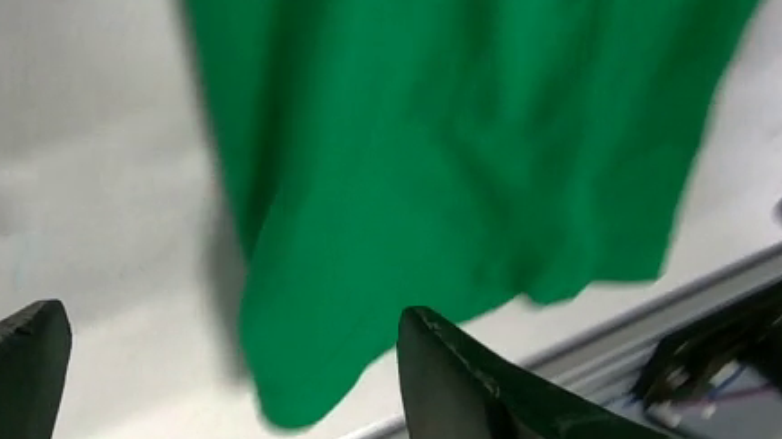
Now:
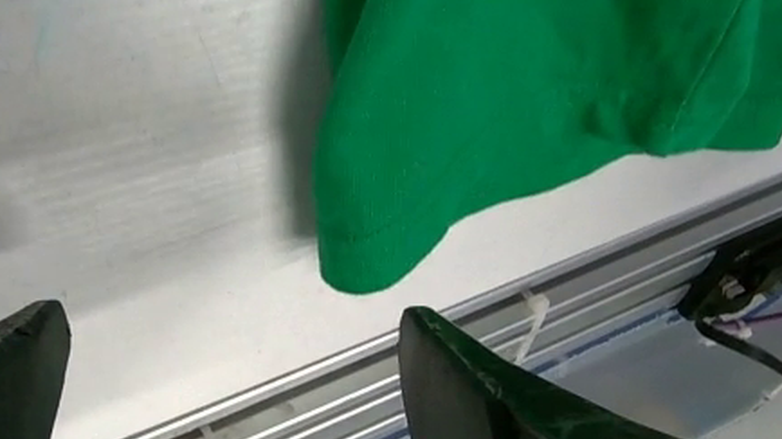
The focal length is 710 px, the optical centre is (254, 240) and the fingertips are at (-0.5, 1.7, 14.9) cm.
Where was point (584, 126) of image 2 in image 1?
[475, 281]
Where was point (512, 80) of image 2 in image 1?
[400, 260]
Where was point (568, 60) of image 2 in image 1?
[451, 238]
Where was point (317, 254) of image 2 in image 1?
[256, 390]
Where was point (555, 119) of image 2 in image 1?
[451, 277]
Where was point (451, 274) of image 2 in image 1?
[372, 402]
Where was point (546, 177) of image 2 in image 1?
[458, 313]
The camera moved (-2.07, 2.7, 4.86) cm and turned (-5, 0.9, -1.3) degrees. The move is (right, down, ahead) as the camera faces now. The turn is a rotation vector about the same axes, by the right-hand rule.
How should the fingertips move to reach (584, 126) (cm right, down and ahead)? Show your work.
Same point in image 1: (475, 281)
Lens distortion: small
With the camera's turn undone = (475, 281) rotated by (5, -0.9, 1.3) degrees = (462, 224)
Shift in x = 462 - 584 = -122 px
Pixels from centre = 462 - 254 = 208 px
Depth = (focal length · move right - pixels from centre · move ahead) / shift = (710 · (-2.07) - 208 · 4.86) / (-122) = (-1469.7 - 1010.88) / (-122) = -2480.58 / (-122) = 20.3 cm
Right of the camera = (x - centre x) · depth / focal length = (584 - 254) · 20.3 / 710 = 9.4 cm
Down from the camera = (y - centre y) · depth / focal length = (126 - 240) · 20.3 / 710 = -3.3 cm
From the fingertips = (right, down, depth) - fingertips = (9.4, -3.3, 20.3) - (-0.5, 1.7, 14.9) = (9.9, -5.0, 5.4) cm
Between the fingers? no
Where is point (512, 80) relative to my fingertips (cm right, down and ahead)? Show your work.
Same point in image 1: (400, 260)
Lens distortion: small
With the camera's turn undone = (400, 260) rotated by (5, -0.9, 1.3) degrees = (389, 201)
Shift in x = 389 - 512 = -123 px
Pixels from centre = 389 - 254 = 135 px
Depth = (focal length · move right - pixels from centre · move ahead) / shift = (710 · (-2.07) - 135 · 4.86) / (-123) = (-1469.7 - 656.1) / (-123) = -2125.8 / (-123) = 17.3 cm
Right of the camera = (x - centre x) · depth / focal length = (512 - 254) · 17.3 / 710 = 6.3 cm
Down from the camera = (y - centre y) · depth / focal length = (80 - 240) · 17.3 / 710 = -3.9 cm
From the fingertips = (right, down, depth) - fingertips = (6.3, -3.9, 17.3) - (-0.5, 1.7, 14.9) = (6.8, -5.6, 2.4) cm
Between the fingers? no
